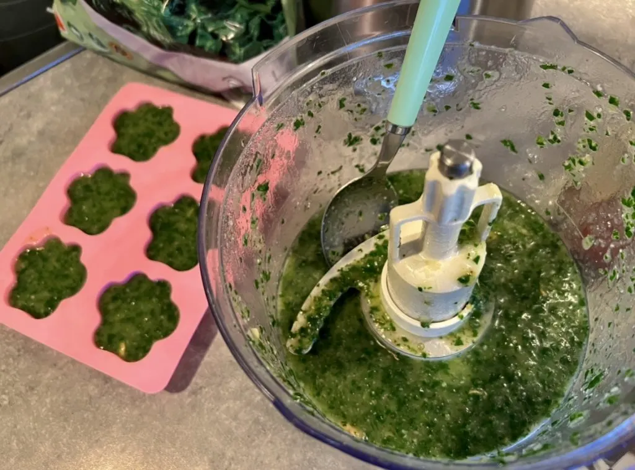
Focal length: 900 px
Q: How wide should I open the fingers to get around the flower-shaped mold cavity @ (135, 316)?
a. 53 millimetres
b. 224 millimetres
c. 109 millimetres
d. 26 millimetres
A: a.
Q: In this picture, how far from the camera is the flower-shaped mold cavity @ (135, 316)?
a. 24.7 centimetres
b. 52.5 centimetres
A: b.
